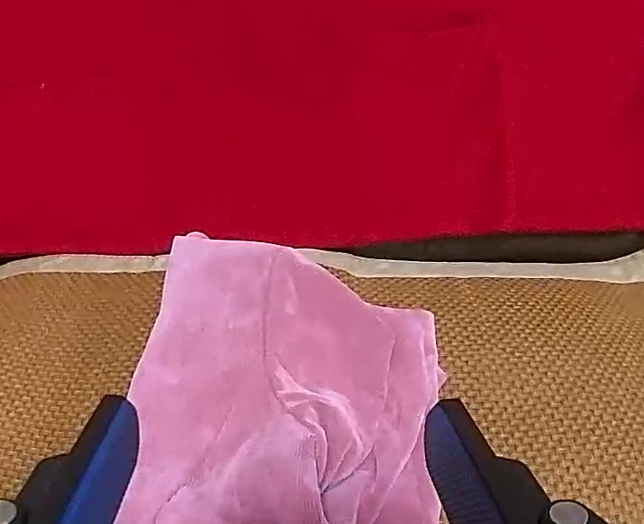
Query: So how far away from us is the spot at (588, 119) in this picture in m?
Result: 0.595 meters
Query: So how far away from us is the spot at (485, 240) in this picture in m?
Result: 0.587 meters
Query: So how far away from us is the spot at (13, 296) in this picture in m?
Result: 0.548 meters
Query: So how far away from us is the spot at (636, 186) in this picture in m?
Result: 0.594 meters
